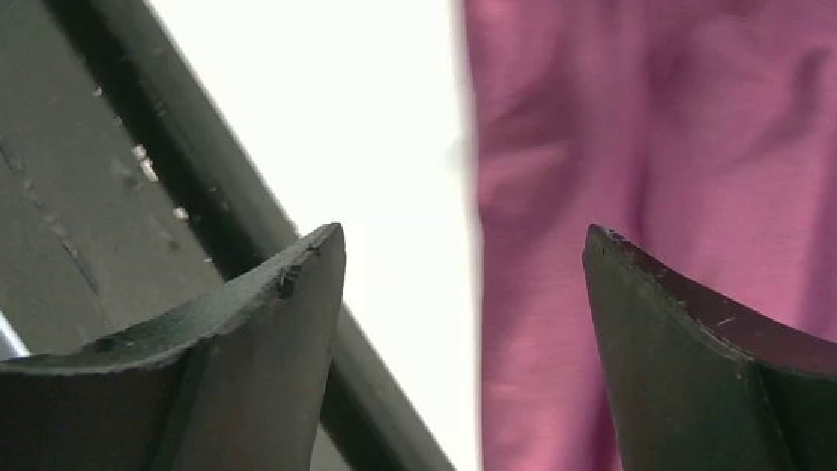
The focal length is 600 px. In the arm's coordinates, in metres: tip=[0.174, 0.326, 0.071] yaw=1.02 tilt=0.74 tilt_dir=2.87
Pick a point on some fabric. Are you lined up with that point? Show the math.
Fabric: at (720, 95)
Where the gripper would land if lowered straight down: (504, 179)
Gap right in the picture ≈ 0.068 m
Gap up in the picture ≈ 0.030 m
Picture right, in the arm's axes = (cos(yaw), sin(yaw)) = (cos(1.02), sin(1.02)) = (0.523, 0.852)
Picture up, in the arm's axes = (-sin(yaw), cos(yaw)) = (-0.852, 0.523)
Move = gap right × picture right + gap up × picture up = 0.068 × (0.523, 0.852) + 0.030 × (-0.852, 0.523) = (0.010, 0.074) m
New position = tip + move = (0.174, 0.326) + (0.010, 0.074) = (0.184, 0.400) m
Length of the move = √(0.010² + 0.074²) = 0.075 m
Lined up (within 0.02 m)? 0.075 ≥ 0.02, so no
